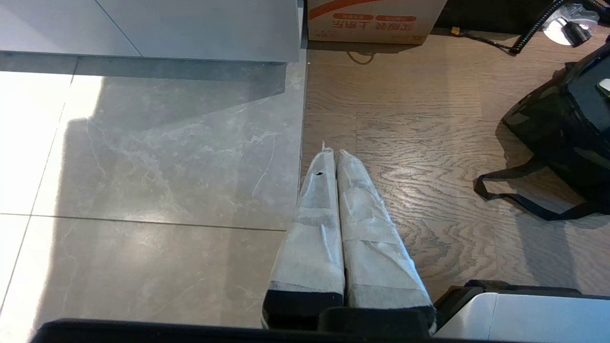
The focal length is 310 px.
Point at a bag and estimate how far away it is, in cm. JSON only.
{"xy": [558, 119], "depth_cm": 61.0}
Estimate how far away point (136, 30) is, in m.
0.603
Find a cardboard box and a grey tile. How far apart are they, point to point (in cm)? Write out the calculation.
Cardboard box: at (394, 22), depth ≈ 73.6 cm
Grey tile: at (177, 149), depth ≈ 74.1 cm
Gap across the image ≈ 60.4 cm
Depth gap = 74.1 − 73.6 = 0.5 cm
Distance = √(gap across the image² + depth gap²) = √(60.4² + 0.5²) = 60.4 cm
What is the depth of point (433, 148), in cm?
73.4
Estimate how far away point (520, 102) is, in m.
0.742
